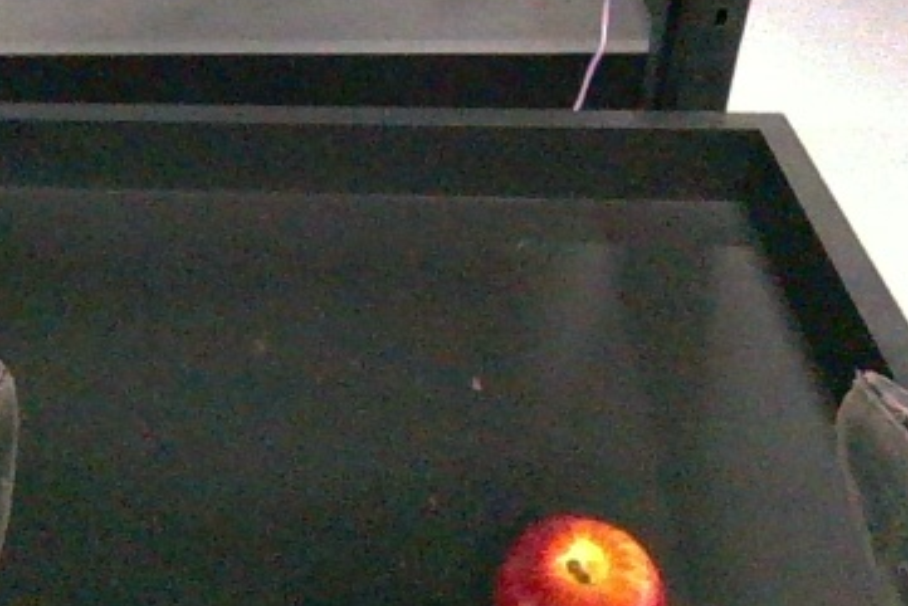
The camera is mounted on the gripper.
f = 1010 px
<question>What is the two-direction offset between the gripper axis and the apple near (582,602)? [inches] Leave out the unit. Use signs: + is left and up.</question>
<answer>(-3.8, -12.4)</answer>
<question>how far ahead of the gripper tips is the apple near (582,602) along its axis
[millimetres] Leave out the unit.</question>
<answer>215</answer>
